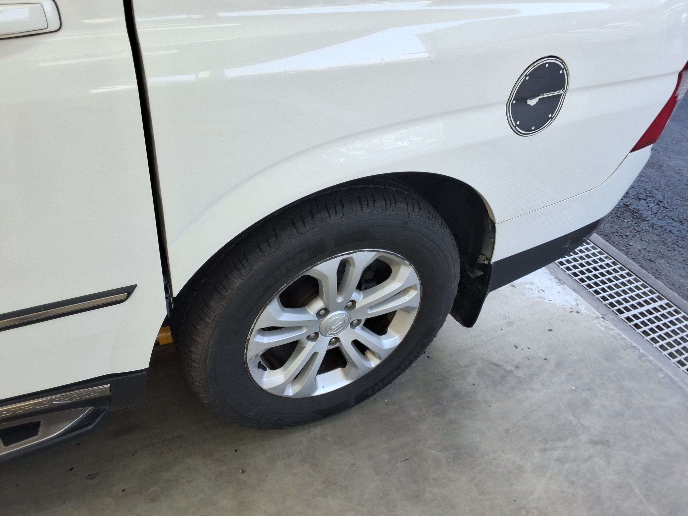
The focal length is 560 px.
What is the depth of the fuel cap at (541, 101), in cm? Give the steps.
Opposite edges: (557, 57), (518, 134)
True size ≈ 18.3 cm
Apparent size = √((557 − 518)² + (134 − 57)²) = 86 px
Depth = focal length × true size / apparent size = 560 × 18.3 / 86 = 119.2 cm
